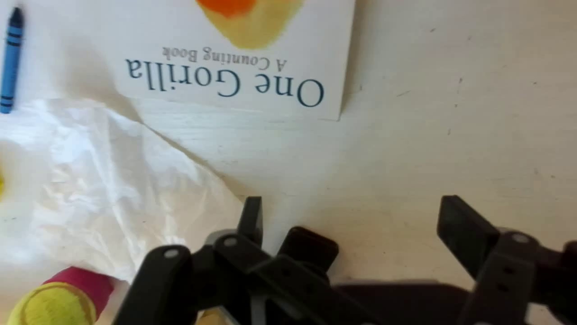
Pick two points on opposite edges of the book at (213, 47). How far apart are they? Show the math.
Real size ~ 16.6 cm
Edge pixels: (104, 37), (347, 60)
Size in the image = sqrt((347 - 104)**2 + (60 - 37)**2) = 244 px
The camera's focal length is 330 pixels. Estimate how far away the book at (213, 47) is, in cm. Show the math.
Distance = focal length * real size / size in the image = 330 * 16.6 / 244 = 22.5 cm
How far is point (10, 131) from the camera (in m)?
0.277
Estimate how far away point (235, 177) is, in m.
0.271
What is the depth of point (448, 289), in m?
0.094
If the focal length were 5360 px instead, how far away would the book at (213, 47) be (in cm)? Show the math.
Distance = focal length * real size / size in the image = 5360 * 16.6 / 244 = 364.7 cm
